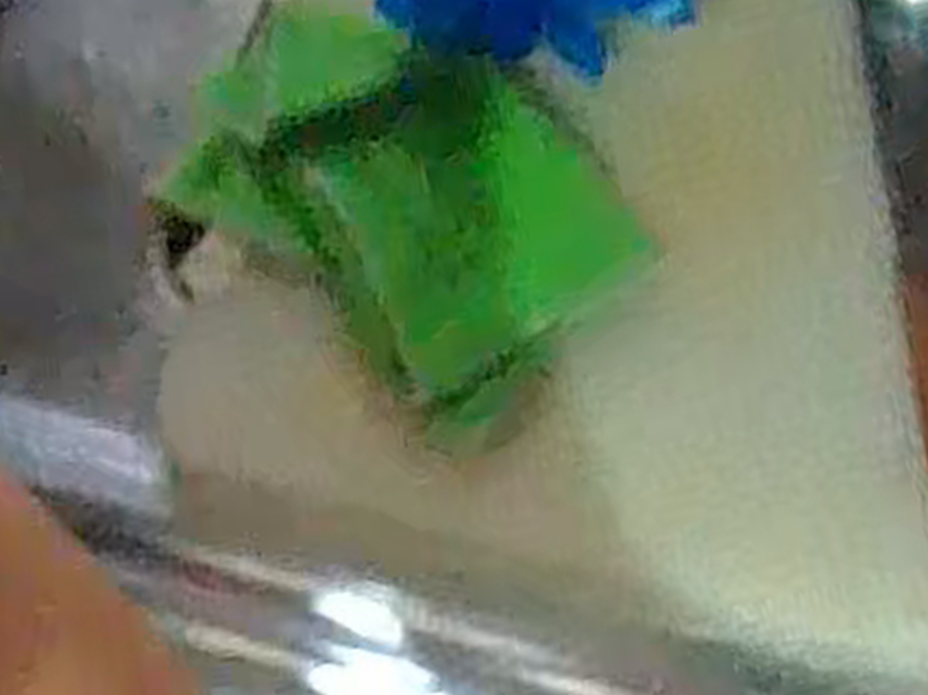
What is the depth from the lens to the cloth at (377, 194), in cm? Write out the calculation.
Edge pixels: (240, 51), (578, 322)
Physical span across the view ≈ 15.3 cm
Span in the image = √((578 − 240)² + (322 − 51)²) = 433 px
Focal length ≈ 1550 px
Distance from the camera = focal length × physical span / span in the image = 1550 × 15.3 / 433 = 54.8 cm
